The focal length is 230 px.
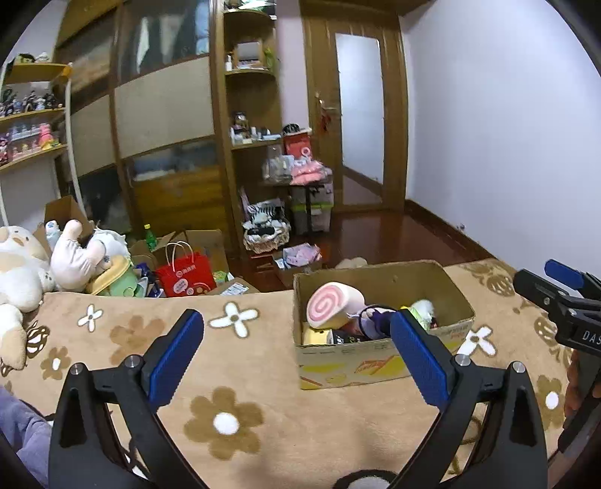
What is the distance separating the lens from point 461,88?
3.345 ft

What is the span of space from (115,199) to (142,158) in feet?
1.309

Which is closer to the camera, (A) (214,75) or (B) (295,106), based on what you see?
(A) (214,75)

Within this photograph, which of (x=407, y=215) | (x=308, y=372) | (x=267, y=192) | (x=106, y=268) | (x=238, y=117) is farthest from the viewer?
(x=407, y=215)

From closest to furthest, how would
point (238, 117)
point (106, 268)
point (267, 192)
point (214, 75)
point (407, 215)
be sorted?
point (106, 268) → point (214, 75) → point (238, 117) → point (267, 192) → point (407, 215)

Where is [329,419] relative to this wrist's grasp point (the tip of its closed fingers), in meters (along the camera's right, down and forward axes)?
(0.042, 0.191, 0.107)

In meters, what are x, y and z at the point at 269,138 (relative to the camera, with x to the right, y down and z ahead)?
(-0.164, -0.621, 1.249)

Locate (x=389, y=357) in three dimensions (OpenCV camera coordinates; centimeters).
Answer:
(11.3, 13.9, 24.7)

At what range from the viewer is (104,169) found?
41.61 inches

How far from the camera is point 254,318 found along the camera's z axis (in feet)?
1.359

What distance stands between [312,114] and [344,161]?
514mm

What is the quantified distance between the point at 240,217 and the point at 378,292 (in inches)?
43.26

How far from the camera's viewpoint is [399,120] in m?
1.713

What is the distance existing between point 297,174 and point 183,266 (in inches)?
27.53

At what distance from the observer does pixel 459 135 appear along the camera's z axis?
1215 millimetres

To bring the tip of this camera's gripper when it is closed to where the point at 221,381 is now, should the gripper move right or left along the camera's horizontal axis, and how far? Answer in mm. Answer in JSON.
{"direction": "left", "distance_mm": 117}

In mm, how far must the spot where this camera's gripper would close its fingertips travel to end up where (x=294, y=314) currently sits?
155

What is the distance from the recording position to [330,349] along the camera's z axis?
23.2cm

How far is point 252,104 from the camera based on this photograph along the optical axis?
4.118 ft

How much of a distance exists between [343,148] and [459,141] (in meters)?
0.987

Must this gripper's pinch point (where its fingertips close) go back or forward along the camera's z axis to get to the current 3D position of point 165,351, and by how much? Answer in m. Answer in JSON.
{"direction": "back", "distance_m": 0.060}

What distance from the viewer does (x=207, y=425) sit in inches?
9.01

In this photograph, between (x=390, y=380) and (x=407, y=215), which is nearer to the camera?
(x=390, y=380)

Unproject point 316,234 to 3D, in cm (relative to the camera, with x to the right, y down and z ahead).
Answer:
(13.9, -7.8, 171.7)

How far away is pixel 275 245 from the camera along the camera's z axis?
1293 mm

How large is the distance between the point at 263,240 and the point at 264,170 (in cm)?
40.6

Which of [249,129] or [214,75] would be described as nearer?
[214,75]
